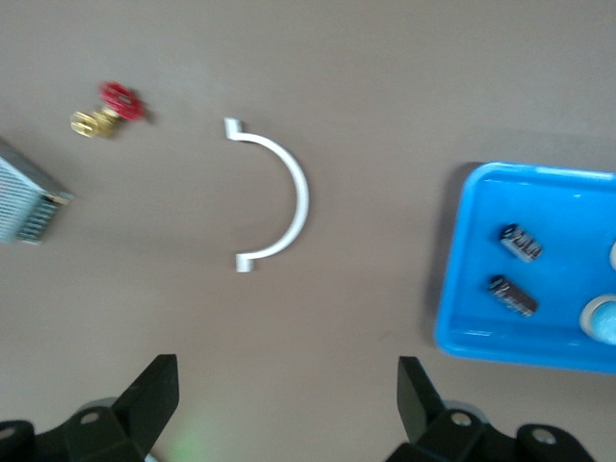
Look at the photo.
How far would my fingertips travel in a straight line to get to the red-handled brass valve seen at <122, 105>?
The Euclidean distance from the gripper fingertips to the red-handled brass valve seen at <122, 105> is 16.1 in.
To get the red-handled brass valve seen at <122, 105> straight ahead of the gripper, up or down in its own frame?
In the end effector's frame, pointing straight at the red-handled brass valve seen at <122, 105> requires the gripper to move up.
